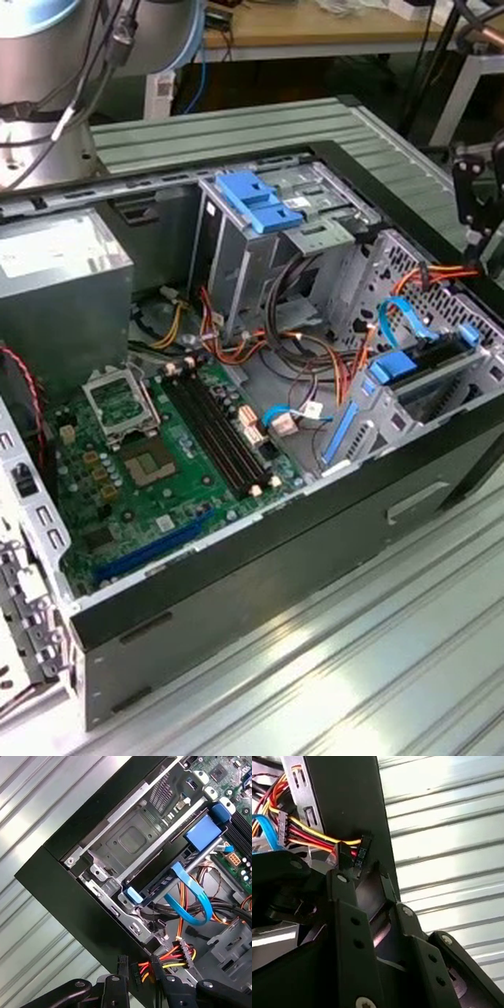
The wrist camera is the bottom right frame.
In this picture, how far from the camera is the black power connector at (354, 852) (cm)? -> around 16.1 centimeters
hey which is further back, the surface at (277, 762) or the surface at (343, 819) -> the surface at (277, 762)
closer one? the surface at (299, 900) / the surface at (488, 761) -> the surface at (299, 900)
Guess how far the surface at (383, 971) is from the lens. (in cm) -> around 8.9 centimeters
